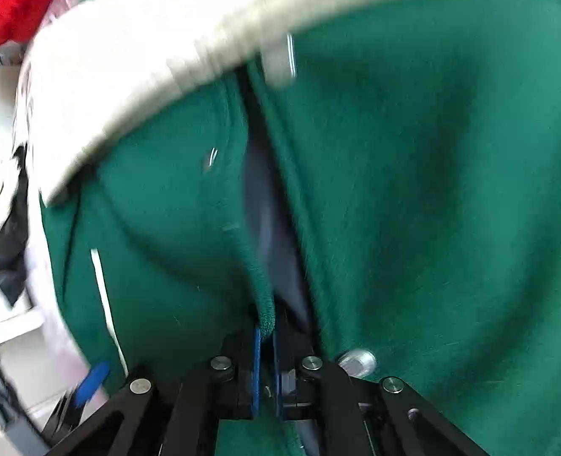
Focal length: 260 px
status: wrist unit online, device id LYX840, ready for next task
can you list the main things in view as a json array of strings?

["green fabric", "cream fabric band", "black gripper", "round metal fastener"]

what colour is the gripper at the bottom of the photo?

it's black, with silvery screws.

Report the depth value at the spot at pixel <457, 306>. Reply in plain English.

The distance from the camera to the spot at pixel <457, 306> is 3.5 inches.

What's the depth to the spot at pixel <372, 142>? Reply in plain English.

The estimated depth of the spot at pixel <372, 142> from the camera is 3.7 inches.

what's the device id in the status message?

the device id is LYX840.

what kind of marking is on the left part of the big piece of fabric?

there's a thin pale line running along it.

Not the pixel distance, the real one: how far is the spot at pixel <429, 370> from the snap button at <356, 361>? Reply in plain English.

Measured in 3D, the distance from the spot at pixel <429, 370> to the snap button at <356, 361> is 1.5 inches.

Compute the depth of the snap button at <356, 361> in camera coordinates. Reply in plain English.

Looking through the camera, the snap button at <356, 361> is about 3.9 inches away.

